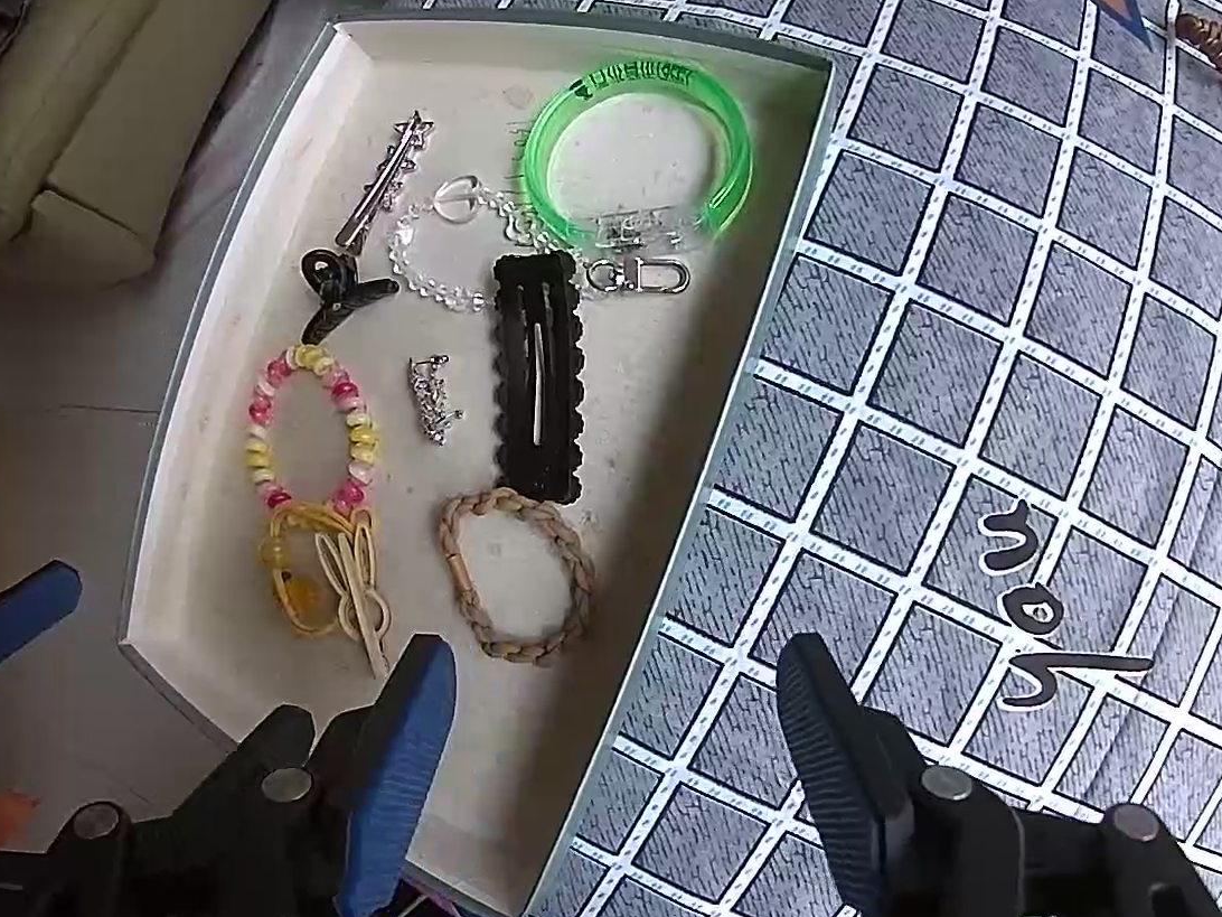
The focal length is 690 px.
Where would the black hair clip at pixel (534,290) be in the camera's coordinate system (x right, y down, z forward)? Give x, y, z in centimetres.
Answer:
(-2.6, -6.0, 21.7)
